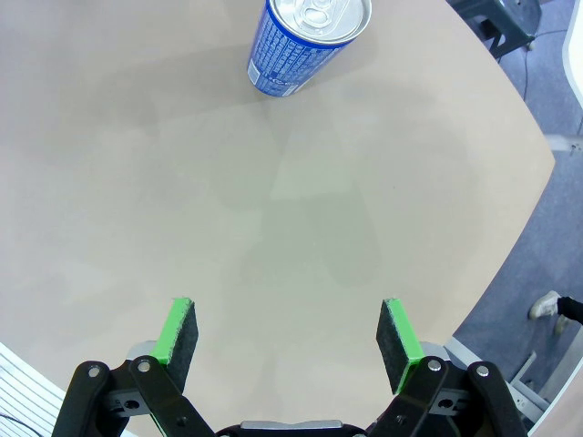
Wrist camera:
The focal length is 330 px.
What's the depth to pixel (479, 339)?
147 centimeters
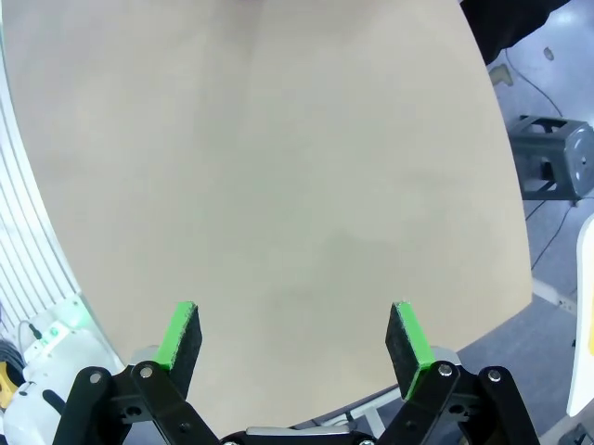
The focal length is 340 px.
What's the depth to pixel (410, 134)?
37 centimeters
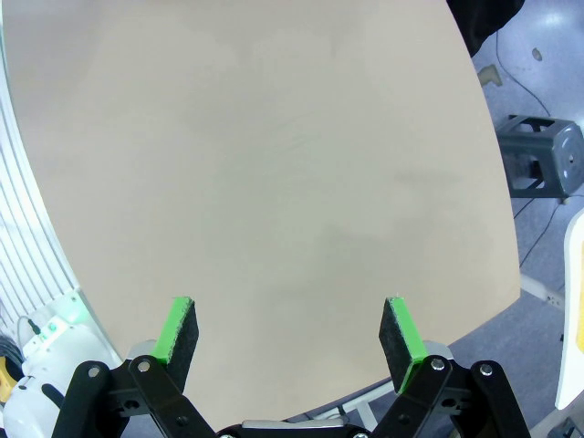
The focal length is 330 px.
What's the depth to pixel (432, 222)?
41 centimeters
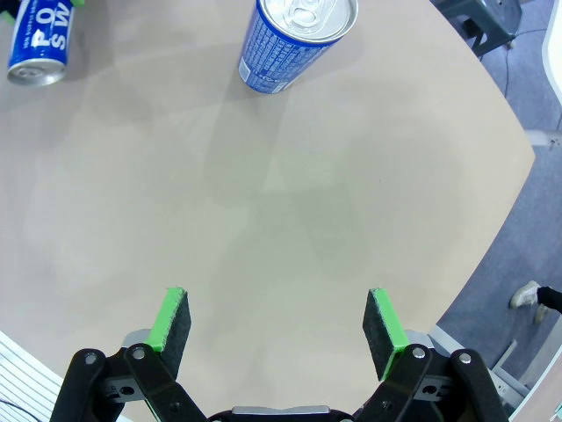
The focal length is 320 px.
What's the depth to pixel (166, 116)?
25 centimeters
